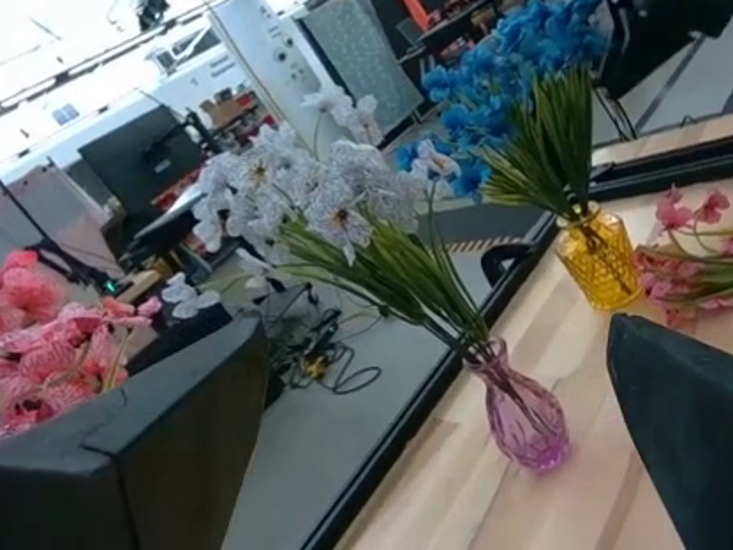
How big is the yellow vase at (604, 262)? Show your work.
Real size ≈ 10.4 cm
Edges: (574, 213), (629, 302)
Size in the image = sqrt((629 - 574)^2 + (302 - 213)^2) = 105 px
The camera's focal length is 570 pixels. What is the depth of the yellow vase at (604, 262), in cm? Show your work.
Distance = focal length * real size / size in the image = 570 * 10.4 / 105 = 56.5 cm
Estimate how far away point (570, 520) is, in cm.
40.5
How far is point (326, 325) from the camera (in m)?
3.281
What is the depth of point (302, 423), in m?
2.545
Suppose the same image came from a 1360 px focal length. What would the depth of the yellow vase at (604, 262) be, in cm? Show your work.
Distance = focal length * real size / size in the image = 1360 * 10.4 / 105 = 134.7 cm
